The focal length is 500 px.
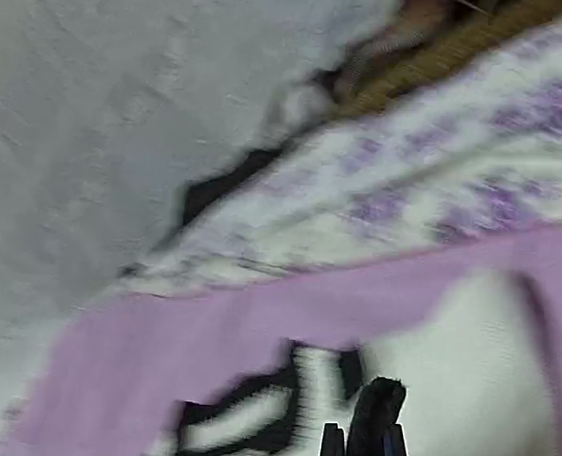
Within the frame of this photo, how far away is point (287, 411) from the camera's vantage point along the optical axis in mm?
257

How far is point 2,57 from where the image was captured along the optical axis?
2.119 feet

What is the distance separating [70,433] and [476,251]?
19.52 inches

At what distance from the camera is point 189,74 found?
1.982ft

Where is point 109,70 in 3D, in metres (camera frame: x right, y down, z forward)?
(-0.238, -0.220, 0.630)

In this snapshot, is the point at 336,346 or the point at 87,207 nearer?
the point at 336,346

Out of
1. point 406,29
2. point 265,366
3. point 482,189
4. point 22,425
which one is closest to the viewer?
point 482,189

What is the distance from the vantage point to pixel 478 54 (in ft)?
1.472

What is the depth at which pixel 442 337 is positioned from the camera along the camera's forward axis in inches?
7.42

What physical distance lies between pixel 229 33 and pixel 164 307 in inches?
12.60

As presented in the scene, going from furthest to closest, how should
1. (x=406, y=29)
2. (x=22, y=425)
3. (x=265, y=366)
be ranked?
(x=22, y=425) > (x=406, y=29) > (x=265, y=366)

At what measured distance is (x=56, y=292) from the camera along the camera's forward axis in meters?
0.904

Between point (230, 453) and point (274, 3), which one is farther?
point (274, 3)

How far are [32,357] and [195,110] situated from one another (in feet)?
2.233

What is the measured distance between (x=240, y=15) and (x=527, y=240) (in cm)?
43.5

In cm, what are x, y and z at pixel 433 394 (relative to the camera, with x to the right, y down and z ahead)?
(5.8, 6.4, 17.7)

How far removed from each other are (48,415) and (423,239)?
60.3 centimetres

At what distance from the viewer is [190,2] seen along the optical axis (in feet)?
1.760

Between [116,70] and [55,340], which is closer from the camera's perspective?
[116,70]

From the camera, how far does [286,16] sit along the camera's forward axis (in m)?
0.508

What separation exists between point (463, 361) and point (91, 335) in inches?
24.94

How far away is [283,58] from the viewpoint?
546 mm

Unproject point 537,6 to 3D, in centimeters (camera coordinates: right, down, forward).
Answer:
(23.4, -22.8, 40.3)
